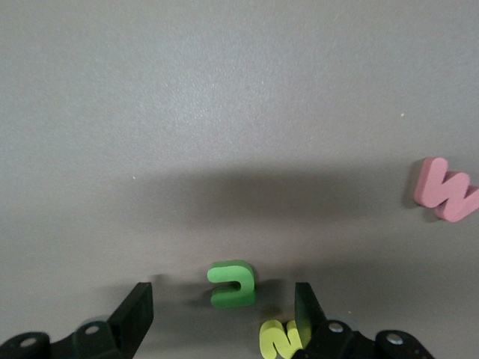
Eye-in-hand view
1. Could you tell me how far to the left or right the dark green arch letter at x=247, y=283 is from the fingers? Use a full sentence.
The horizontal offset in the image from the tool tip to the dark green arch letter at x=247, y=283 is 13 mm to the right.
